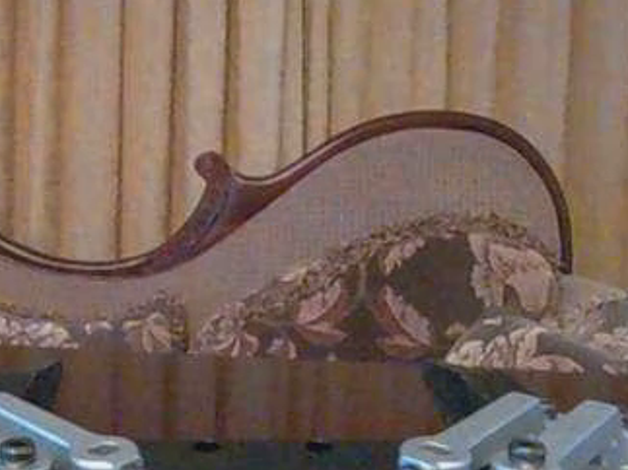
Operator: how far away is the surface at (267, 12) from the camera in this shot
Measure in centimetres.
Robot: 216.7 cm
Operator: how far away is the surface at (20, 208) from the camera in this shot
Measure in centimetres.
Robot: 221.5 cm
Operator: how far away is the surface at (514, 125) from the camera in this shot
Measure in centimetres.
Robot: 230.1 cm
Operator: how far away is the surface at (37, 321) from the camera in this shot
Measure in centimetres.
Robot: 152.0 cm
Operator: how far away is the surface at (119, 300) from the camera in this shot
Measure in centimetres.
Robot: 162.9 cm
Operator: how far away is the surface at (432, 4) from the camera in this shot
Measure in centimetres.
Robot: 225.9 cm
